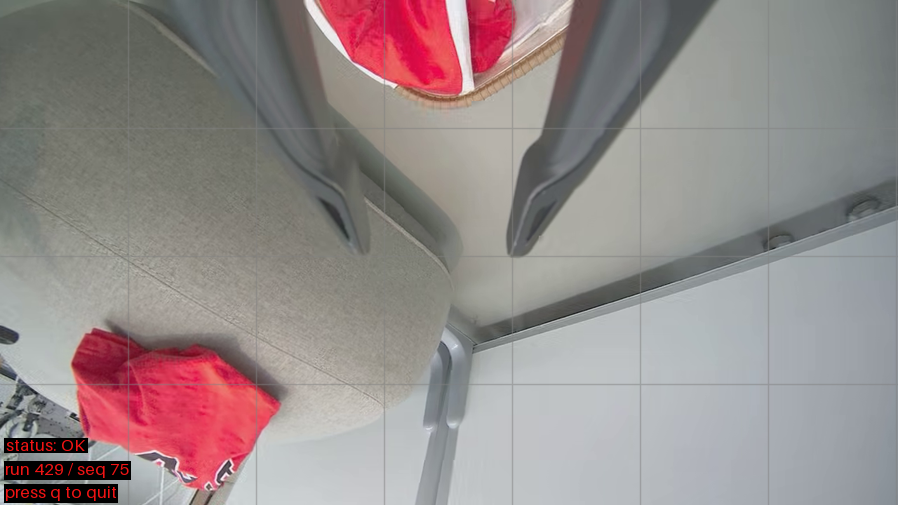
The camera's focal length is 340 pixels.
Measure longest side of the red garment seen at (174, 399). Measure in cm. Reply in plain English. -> From one end to the other, the red garment seen at (174, 399) is roughly 17.8 centimetres.
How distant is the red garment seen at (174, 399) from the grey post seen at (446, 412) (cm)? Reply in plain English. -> The red garment seen at (174, 399) lies at a distance from the grey post seen at (446, 412) of about 48.7 centimetres.
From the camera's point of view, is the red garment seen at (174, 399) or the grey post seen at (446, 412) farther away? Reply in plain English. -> Between the red garment seen at (174, 399) and the grey post seen at (446, 412), the one that lies farther from the camera is the grey post.
